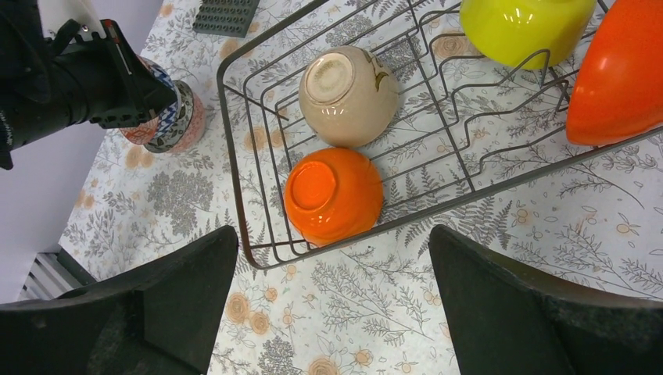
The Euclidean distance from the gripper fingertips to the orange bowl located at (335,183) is 0.188 metres.
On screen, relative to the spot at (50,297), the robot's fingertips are higher.
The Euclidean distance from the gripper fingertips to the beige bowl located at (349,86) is 0.228 metres.
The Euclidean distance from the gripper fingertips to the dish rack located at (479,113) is 0.286 metres.
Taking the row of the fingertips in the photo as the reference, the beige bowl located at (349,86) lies above it.
